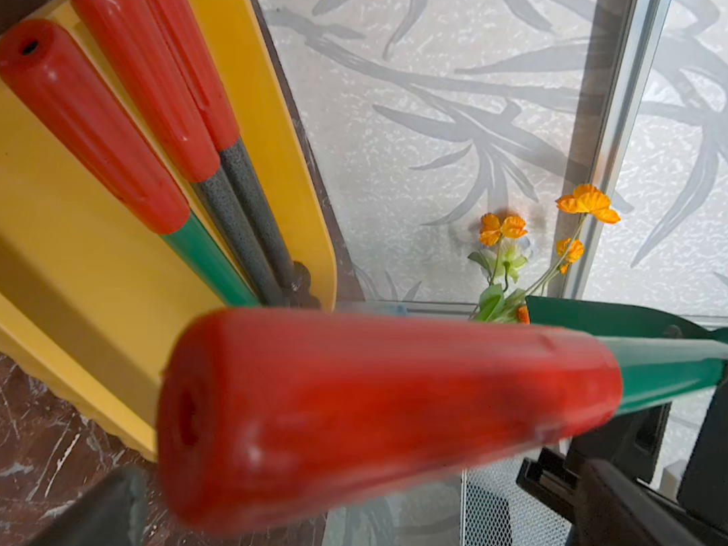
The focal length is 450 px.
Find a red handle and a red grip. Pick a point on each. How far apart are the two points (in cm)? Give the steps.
Red handle: at (109, 1), depth ≈ 17.3 cm
Red grip: at (42, 62), depth ≈ 14.5 cm
Difference across the image ≈ 3.2 cm
Depth difference = 17.3 − 14.5 = 2.8 cm
Total distance = √(difference across the image² + depth difference²) = √(3.2² + 2.8²) = 4.3 cm
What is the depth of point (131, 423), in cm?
21.3
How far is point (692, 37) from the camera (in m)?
0.475
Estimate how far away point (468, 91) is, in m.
0.570
